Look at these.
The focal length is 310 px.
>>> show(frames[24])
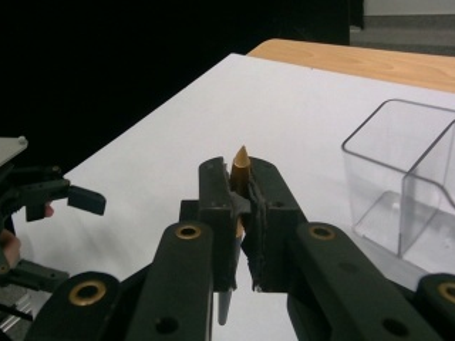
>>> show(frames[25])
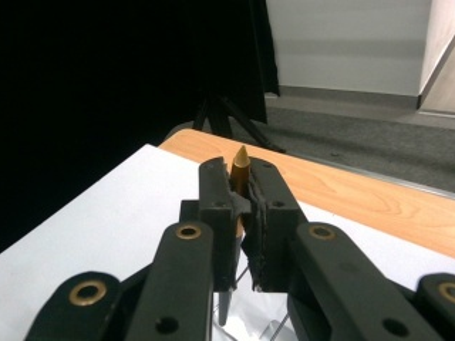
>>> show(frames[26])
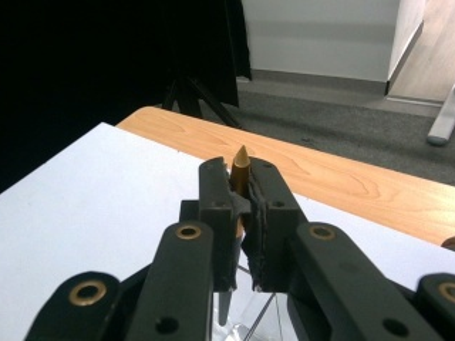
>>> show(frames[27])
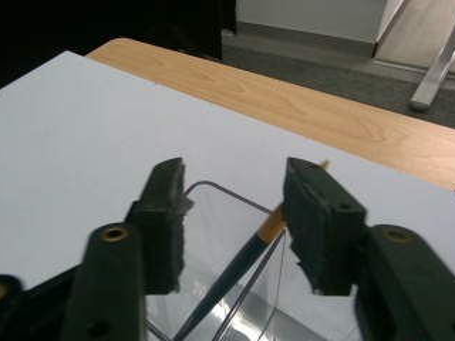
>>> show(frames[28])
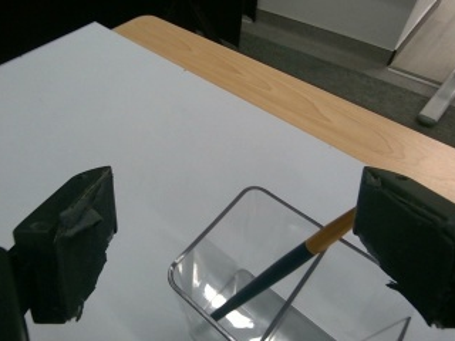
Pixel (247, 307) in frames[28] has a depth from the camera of 21.3 cm.
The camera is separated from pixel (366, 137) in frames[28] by 34.6 cm.
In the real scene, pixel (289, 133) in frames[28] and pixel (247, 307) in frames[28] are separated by 17.7 cm, point to point.
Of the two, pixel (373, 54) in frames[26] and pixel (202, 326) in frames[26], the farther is pixel (373, 54) in frames[26].
